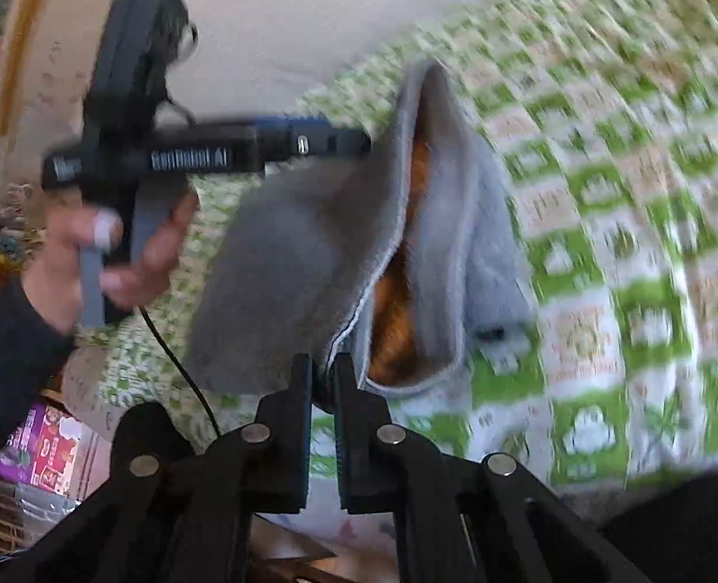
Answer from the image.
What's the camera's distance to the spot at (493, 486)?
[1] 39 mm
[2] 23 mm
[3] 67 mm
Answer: [3]
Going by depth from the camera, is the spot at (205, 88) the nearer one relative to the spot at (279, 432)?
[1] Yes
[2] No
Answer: [2]
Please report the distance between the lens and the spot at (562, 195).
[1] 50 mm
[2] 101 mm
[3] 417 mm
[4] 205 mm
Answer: [4]
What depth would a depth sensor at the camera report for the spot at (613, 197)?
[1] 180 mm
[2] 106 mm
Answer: [1]
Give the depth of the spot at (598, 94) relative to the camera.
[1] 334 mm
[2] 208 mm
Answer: [2]
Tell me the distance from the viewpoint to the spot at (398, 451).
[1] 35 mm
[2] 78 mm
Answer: [2]
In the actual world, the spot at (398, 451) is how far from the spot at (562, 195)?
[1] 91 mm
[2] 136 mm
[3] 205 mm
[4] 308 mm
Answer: [3]
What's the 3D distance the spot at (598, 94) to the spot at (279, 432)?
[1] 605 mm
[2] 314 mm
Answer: [2]
